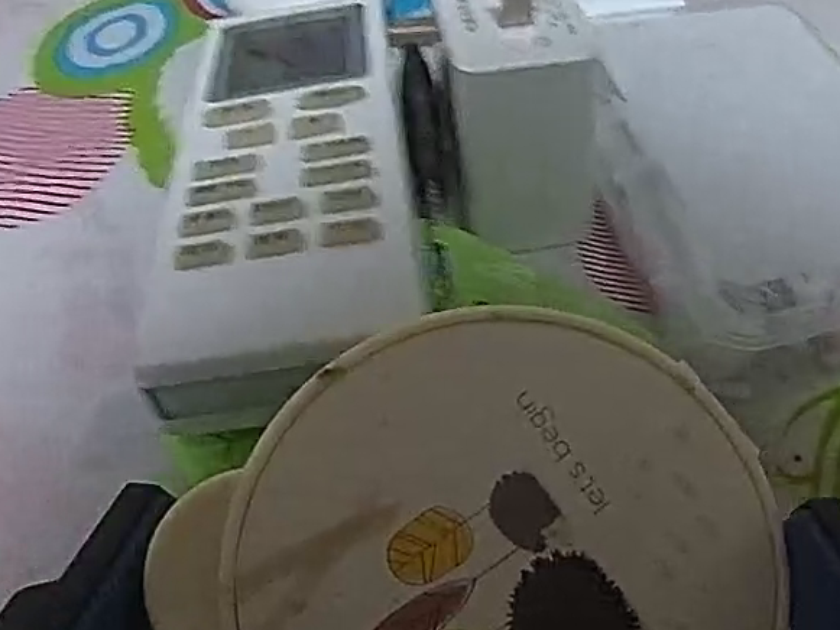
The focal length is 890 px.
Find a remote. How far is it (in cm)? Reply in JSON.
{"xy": [295, 175], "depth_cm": 15.1}
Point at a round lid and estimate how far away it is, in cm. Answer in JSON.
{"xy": [498, 594], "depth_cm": 9.8}
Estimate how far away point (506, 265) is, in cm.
16.5
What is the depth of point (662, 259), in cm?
15.1
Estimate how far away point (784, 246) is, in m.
0.14
